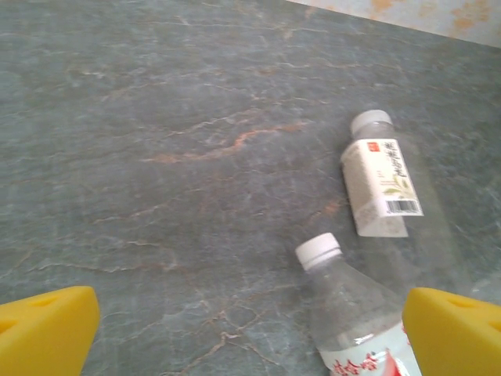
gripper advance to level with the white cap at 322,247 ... 4.6 inches
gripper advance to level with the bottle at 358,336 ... 2.5 inches
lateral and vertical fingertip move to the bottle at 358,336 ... Right by 2.7 inches; down by 3.7 inches
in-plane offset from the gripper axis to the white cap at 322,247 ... Right by 2.1 inches; down by 2.6 inches
